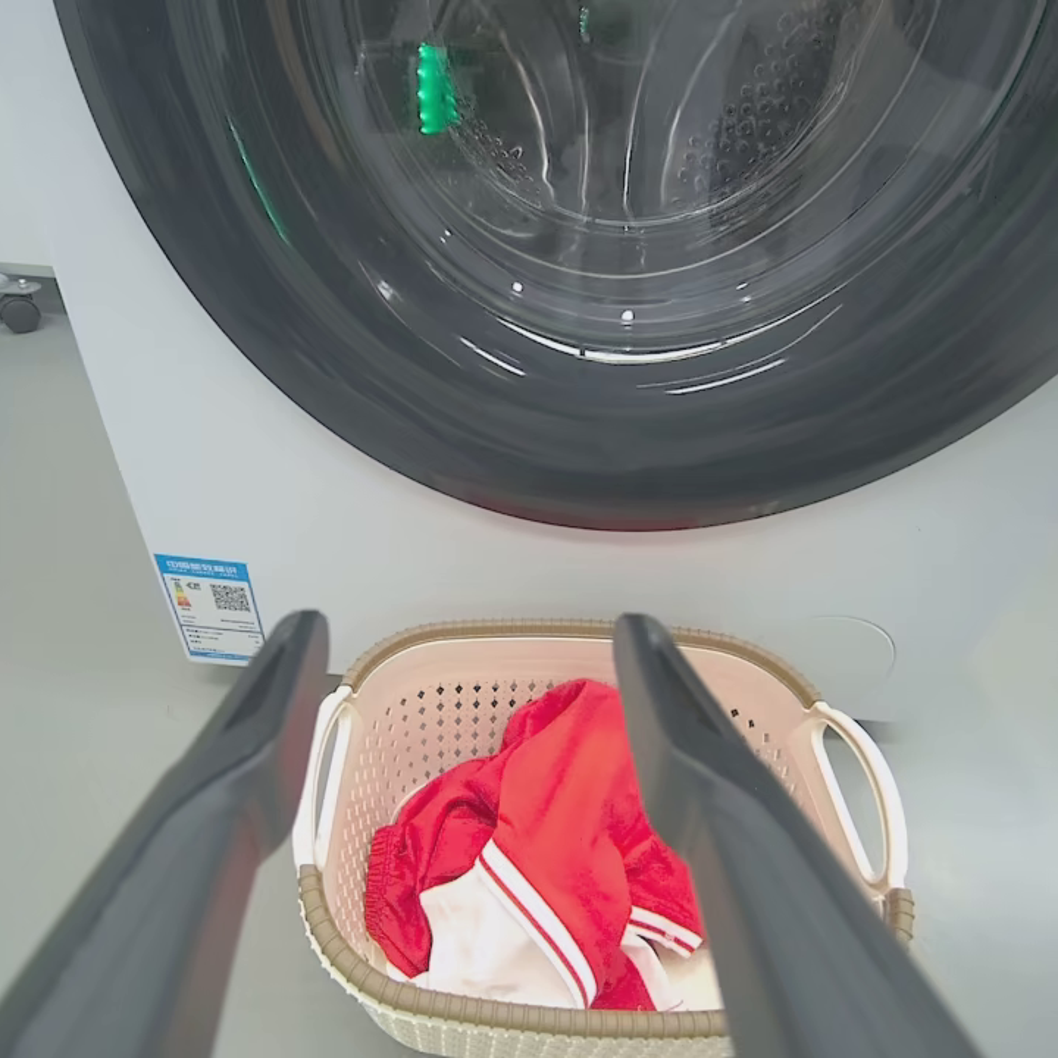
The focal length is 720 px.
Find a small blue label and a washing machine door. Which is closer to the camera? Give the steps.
Small blue label: pixel (212, 604), depth ≈ 53.1 cm
Washing machine door: pixel (573, 440), depth ≈ 39.6 cm
Comparison: 39.6 < 53.1
Answer: washing machine door
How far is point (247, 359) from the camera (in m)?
0.402
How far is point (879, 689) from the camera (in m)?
0.527
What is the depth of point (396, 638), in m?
0.434
